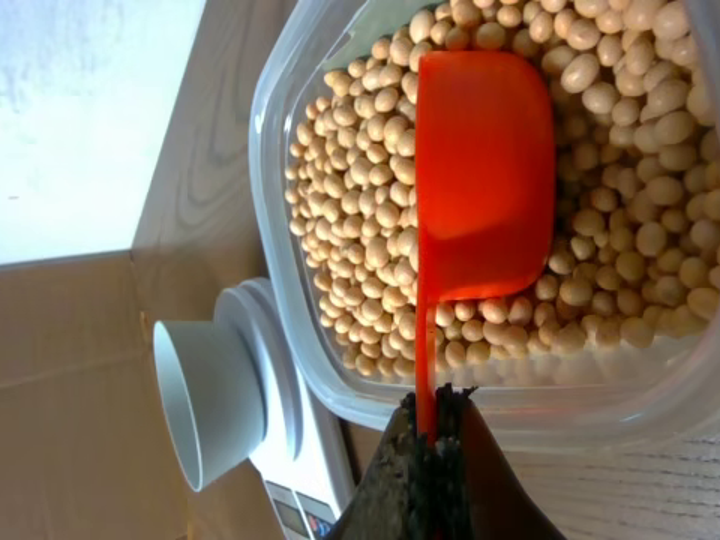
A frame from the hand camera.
the scale near (299,458) side-to-side offset	87 millimeters to the left.
Gripper-view vertical move to the scale near (299,458)	Down.
sideways alignment to the orange scoop near (485,126)	13 millimeters to the right.
